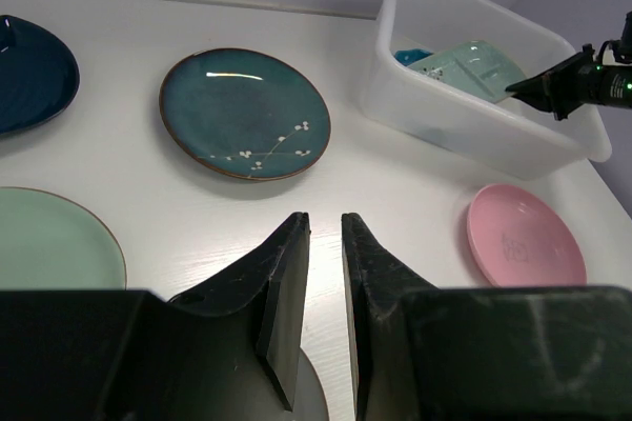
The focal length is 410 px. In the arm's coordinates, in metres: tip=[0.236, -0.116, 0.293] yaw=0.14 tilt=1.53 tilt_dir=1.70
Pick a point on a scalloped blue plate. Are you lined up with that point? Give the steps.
Scalloped blue plate: pixel (239, 109)
Going straight down, the gripper lands at: (217, 371)
Gap right in the picture ~ -0.027 m (measured in the arm's xy plane; from this camera angle, the point appears right of the landing spot)
Gap up in the picture ~ 0.305 m
Picture right, in the arm's axes = (cos(yaw), sin(yaw)) = (cos(0.14), sin(0.14)) = (0.990, 0.140)
Picture up, in the arm's axes = (-sin(yaw), cos(yaw)) = (-0.140, 0.990)
Move = gap right * picture right + gap up * picture up = -0.027 * (0.990, 0.140) + 0.305 * (-0.140, 0.990) = (-0.069, 0.298) m
New position = tip + move = (0.236, -0.116) + (-0.069, 0.298) = (0.167, 0.182) m
Length of the move = sqrt((-0.069)**2 + 0.298**2) = 0.306 m
Lined up (within 0.02 m)? 0.306 >= 0.02, so no
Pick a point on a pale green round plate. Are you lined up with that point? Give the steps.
Pale green round plate: pixel (57, 246)
Going straight down, the gripper lands at: (217, 371)
Gap right in the picture ~ -0.158 m
Gap up in the picture ~ 0.089 m
Picture right, in the arm's axes = (cos(yaw), sin(yaw)) = (cos(0.14), sin(0.14)) = (0.990, 0.140)
Picture up, in the arm's axes = (-sin(yaw), cos(yaw)) = (-0.140, 0.990)
Move = gap right * picture right + gap up * picture up = -0.158 * (0.990, 0.140) + 0.089 * (-0.140, 0.990) = (-0.169, 0.066) m
New position = tip + move = (0.236, -0.116) + (-0.169, 0.066) = (0.067, -0.050) m
Length of the move = sqrt((-0.169)**2 + 0.066**2) = 0.181 m
Lined up (within 0.02 m)? 0.181 >= 0.02, so no
